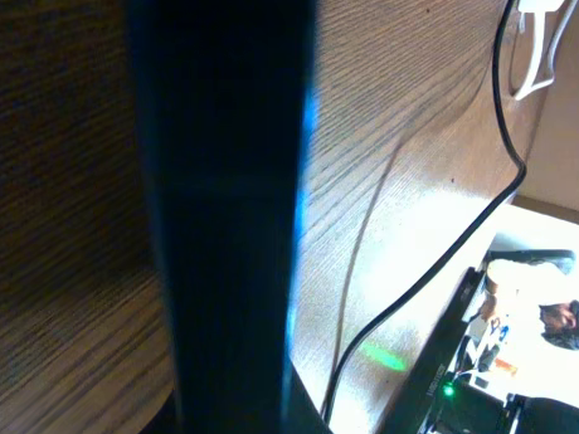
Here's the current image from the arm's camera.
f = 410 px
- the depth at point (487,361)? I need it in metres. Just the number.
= 0.532
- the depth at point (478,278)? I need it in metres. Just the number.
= 0.588
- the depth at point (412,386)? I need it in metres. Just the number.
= 0.452
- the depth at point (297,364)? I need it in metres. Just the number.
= 0.194
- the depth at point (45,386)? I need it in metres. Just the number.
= 0.087
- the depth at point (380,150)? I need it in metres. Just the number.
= 0.202
